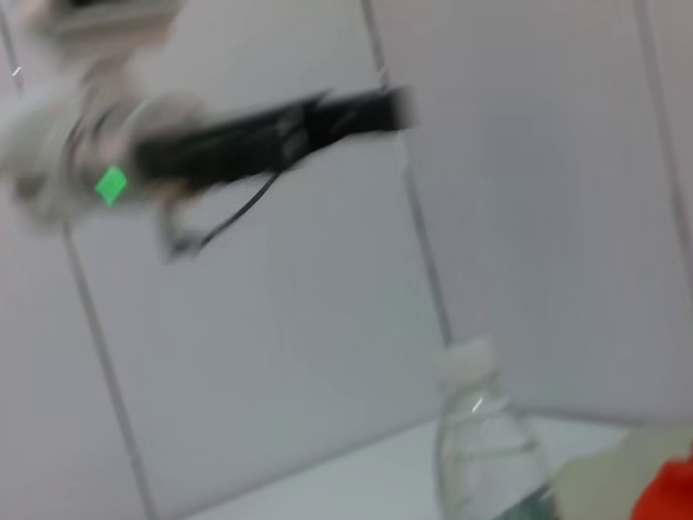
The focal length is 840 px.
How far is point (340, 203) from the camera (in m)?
1.002
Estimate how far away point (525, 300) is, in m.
0.923
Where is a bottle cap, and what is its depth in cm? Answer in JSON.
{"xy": [467, 364], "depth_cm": 41.8}
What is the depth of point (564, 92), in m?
0.781
